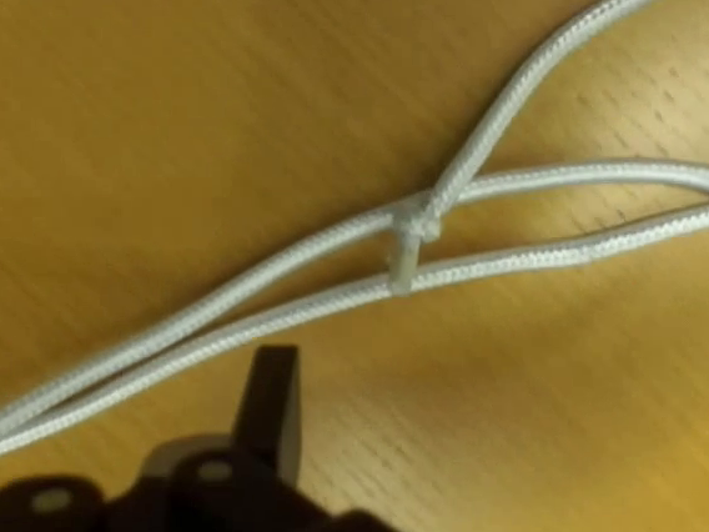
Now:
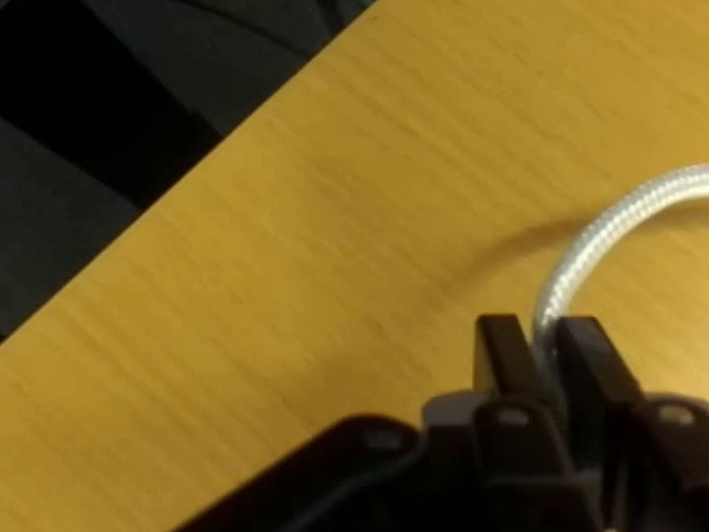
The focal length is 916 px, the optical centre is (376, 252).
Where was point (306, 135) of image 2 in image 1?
out of view
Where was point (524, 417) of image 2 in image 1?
on the gripper
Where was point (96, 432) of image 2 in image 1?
out of view
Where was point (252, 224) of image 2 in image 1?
out of view
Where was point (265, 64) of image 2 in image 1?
out of view
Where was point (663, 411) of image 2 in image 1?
on the gripper
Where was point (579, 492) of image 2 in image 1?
on the gripper
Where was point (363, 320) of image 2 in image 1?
out of view
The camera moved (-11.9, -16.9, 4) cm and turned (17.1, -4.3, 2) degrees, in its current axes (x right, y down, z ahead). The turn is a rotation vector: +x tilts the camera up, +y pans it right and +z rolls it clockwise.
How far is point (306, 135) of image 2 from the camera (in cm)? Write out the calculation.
Match in image 1: out of view, so can't triangulate
Estimated depth ≈ 26.6 cm
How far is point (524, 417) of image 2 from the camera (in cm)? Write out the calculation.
Match in image 1: it moves with the camera, so can't triangulate
Estimated depth ≈ 12.8 cm
